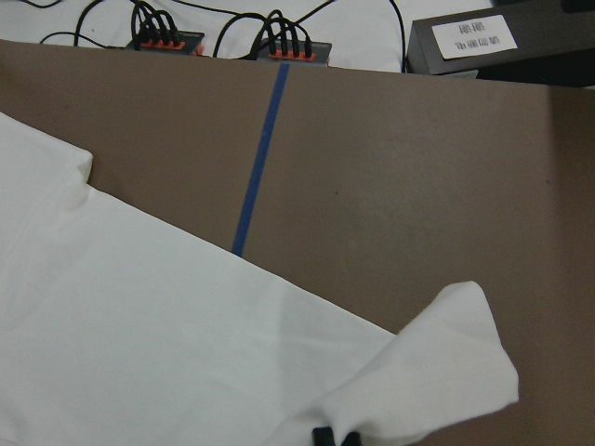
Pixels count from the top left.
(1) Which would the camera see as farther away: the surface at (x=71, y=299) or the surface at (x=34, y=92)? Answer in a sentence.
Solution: Ranking the surface at (x=71, y=299) and the surface at (x=34, y=92) by depth, the farther comes out as the surface at (x=34, y=92).
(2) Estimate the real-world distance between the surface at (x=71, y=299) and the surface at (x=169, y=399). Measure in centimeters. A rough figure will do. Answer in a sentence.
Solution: Between the surface at (x=71, y=299) and the surface at (x=169, y=399), the distance is 12cm.
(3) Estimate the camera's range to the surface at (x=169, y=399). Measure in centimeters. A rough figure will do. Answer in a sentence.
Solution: The distance between the camera and the surface at (x=169, y=399) comes out to 33cm.
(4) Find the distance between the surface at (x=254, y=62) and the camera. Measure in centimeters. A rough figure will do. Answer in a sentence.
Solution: Looking through the camera, the surface at (x=254, y=62) is about 44cm away.
